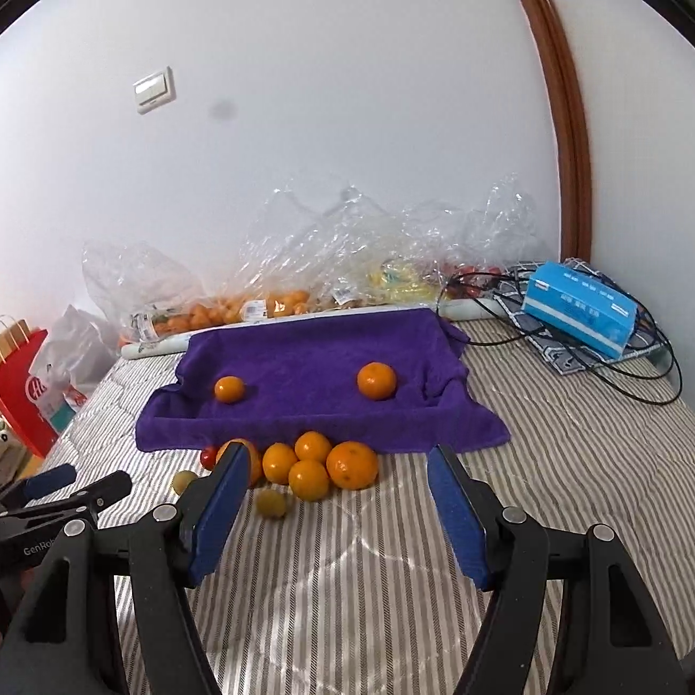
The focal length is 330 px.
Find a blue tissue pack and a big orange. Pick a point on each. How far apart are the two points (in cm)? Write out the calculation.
Blue tissue pack: at (569, 300), depth ≈ 33.1 cm
Big orange: at (352, 464), depth ≈ 25.1 cm
Gap in the image plane ≈ 31.7 cm
Depth gap = 33.1 - 25.1 = 8.0 cm
Total distance = √(gap in the image plane² + depth gap²) = √(31.7² + 8.0²) = 32.7 cm
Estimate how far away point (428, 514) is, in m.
0.23
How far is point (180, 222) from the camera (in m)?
0.56
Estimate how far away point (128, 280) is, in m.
0.43
